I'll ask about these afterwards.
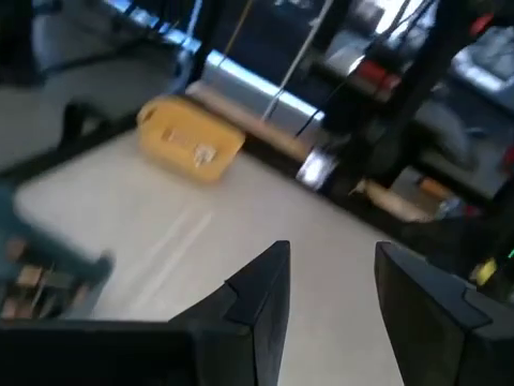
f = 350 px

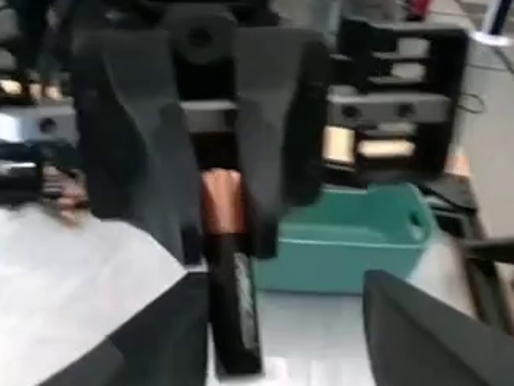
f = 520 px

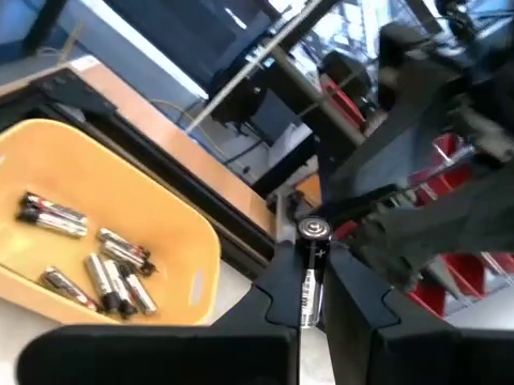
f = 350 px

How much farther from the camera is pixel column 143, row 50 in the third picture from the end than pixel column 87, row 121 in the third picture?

270.8 centimeters

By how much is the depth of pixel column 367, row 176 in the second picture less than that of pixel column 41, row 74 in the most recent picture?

14.0 centimeters

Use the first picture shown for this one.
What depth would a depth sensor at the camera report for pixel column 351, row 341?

44.2 centimeters

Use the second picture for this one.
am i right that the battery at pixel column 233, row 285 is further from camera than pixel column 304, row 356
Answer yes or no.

No

